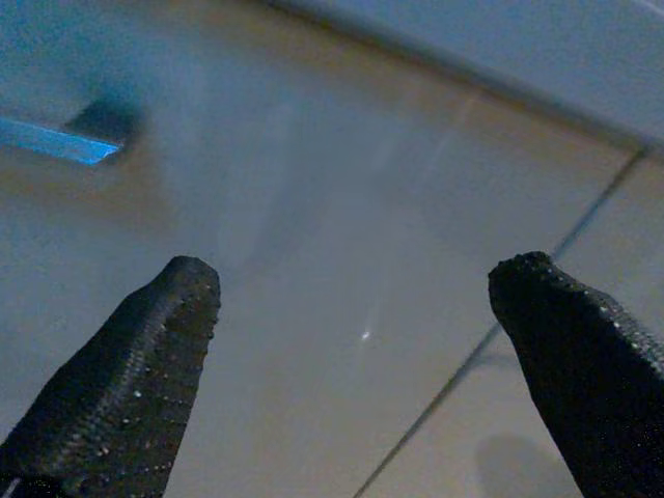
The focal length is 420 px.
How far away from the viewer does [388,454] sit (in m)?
0.336

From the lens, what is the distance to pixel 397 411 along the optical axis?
0.968 ft

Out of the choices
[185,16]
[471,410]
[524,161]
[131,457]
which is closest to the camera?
[131,457]

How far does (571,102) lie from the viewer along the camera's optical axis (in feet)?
0.524

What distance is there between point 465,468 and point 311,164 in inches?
13.09

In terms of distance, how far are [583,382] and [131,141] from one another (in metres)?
0.151

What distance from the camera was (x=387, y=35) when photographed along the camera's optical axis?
0.452 ft

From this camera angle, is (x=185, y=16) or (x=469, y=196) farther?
(x=469, y=196)

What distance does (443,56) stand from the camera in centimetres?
14.5

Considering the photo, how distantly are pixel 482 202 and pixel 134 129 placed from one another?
0.480 ft

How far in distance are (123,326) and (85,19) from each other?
0.349ft

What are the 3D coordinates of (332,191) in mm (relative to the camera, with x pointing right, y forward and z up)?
(0, 175, 21)

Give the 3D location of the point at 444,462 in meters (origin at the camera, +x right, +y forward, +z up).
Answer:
(0.096, 0.354, -0.190)

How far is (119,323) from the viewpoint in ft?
0.231

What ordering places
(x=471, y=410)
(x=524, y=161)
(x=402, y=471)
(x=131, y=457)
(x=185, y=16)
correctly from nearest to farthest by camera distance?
(x=131, y=457)
(x=185, y=16)
(x=524, y=161)
(x=471, y=410)
(x=402, y=471)

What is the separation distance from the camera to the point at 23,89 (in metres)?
0.133

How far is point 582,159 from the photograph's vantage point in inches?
7.11

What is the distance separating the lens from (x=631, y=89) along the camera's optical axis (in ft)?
0.517

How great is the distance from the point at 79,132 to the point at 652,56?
0.669 ft

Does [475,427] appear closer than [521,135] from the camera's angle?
No

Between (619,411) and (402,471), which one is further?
(402,471)

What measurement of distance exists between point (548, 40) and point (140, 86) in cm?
13.8

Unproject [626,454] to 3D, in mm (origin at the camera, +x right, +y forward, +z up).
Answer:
(44, 61, -32)
